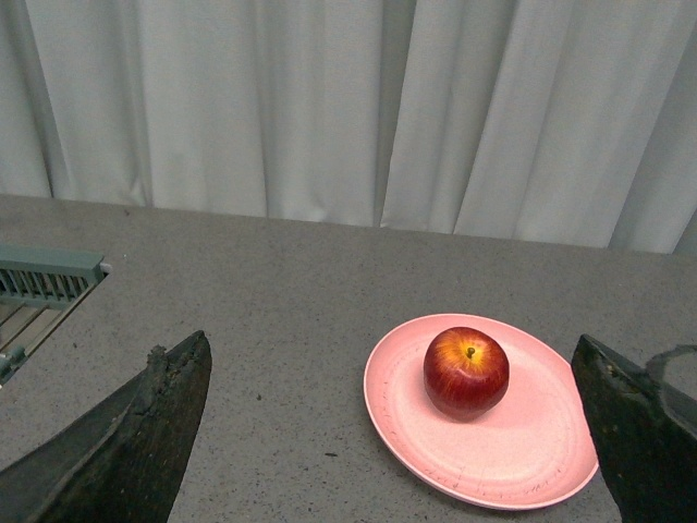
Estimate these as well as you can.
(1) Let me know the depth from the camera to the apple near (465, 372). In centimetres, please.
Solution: It's about 38.7 cm away.
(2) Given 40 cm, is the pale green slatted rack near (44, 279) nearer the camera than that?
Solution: No.
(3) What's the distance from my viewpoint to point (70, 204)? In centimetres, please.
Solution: Estimated at 77.0 cm.
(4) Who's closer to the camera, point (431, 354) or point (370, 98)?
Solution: Point (431, 354).
